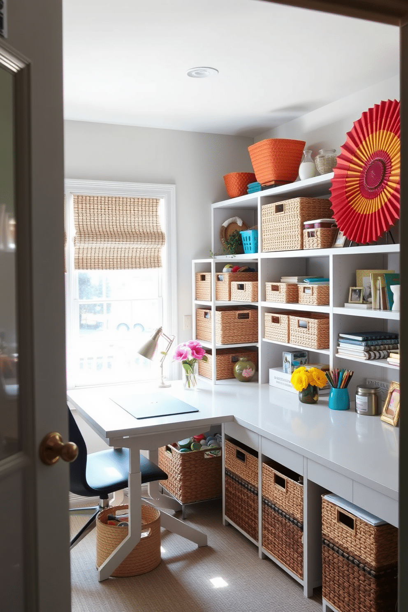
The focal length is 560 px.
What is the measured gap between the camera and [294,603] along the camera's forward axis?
8.19ft

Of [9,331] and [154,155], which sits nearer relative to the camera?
[9,331]

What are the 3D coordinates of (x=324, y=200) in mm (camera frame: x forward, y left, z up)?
(3221, -695, 605)

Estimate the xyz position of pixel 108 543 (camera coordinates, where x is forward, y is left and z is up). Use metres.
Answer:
(2.79, 0.48, -1.19)

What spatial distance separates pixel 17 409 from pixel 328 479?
1.56 m

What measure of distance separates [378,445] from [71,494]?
2.19m

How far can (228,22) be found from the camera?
7.50 ft

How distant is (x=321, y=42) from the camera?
2482 millimetres

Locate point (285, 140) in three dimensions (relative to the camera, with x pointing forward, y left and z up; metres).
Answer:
(3.39, -0.50, 1.01)

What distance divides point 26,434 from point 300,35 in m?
2.08

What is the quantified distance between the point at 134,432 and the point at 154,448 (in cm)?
16

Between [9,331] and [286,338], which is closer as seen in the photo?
[9,331]

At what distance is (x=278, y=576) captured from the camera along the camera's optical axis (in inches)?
107

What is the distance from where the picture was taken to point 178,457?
340 cm

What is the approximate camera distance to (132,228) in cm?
392

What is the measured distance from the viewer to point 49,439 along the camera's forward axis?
113 centimetres

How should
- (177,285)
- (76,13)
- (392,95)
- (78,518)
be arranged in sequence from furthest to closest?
(177,285), (78,518), (392,95), (76,13)

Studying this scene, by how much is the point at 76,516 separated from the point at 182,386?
1.03 m

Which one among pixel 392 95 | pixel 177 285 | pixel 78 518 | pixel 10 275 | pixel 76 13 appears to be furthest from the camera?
pixel 177 285

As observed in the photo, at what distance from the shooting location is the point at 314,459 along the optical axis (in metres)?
2.32

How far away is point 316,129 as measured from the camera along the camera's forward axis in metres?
3.52

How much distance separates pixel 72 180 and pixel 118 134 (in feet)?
1.55

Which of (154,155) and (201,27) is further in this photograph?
(154,155)
